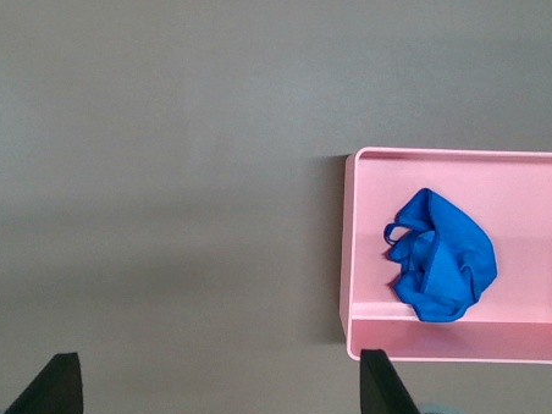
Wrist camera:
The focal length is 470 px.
Operator: How far away from the viewer does the spot at pixel [408, 77] sit? Reply in plain English.
Robot: Approximately 23.9 inches.
Operator: Report the depth value at the spot at pixel [28, 395]. Reply in plain English.
Robot: I'd say 4.8 inches.
Operator: What's the z-distance of the spot at pixel [11, 355] from the camera? Reply in plain English.
Robot: I'd estimate 25.1 inches.
Operator: Compute the depth of the spot at pixel [254, 346] in camera coordinates. Reply in plain English.
Robot: Approximately 25.5 inches.
Operator: What's the depth to the spot at pixel [352, 49]? Reply in plain English.
Robot: Estimated at 23.6 inches.
Operator: Distance from the spot at pixel [254, 346] to the spot at pixel [352, 49]? Reply in plain English.
Robot: Around 16.2 inches.
